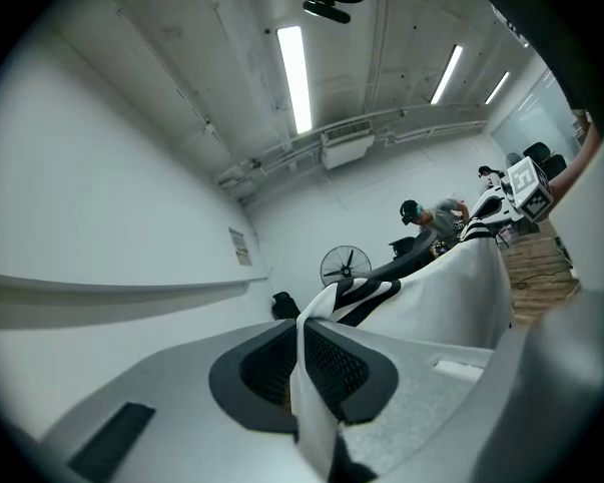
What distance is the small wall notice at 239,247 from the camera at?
Depth: 2111 mm.
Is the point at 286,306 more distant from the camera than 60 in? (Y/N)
Y.
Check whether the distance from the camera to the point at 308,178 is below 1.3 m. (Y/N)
N.
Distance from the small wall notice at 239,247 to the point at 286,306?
I'd say 1201 mm.
